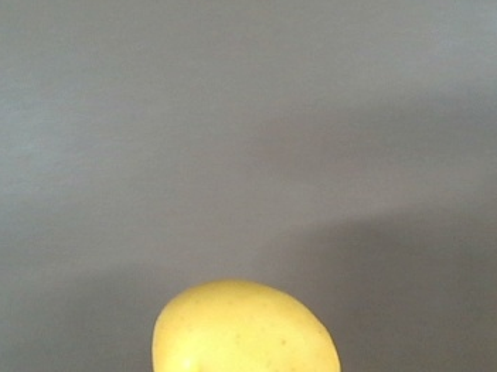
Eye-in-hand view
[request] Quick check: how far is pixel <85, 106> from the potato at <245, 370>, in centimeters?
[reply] Around 16.4 cm.
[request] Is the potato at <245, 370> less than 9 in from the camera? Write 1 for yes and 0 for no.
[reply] 1
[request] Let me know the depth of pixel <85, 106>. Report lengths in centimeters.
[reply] Around 25.5 cm.
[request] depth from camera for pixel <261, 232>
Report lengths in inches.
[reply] Around 10.2 in.
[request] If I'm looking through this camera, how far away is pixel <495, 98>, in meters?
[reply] Around 0.252 m.
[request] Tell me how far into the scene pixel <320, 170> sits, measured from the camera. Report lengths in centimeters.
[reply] Around 25.6 cm.
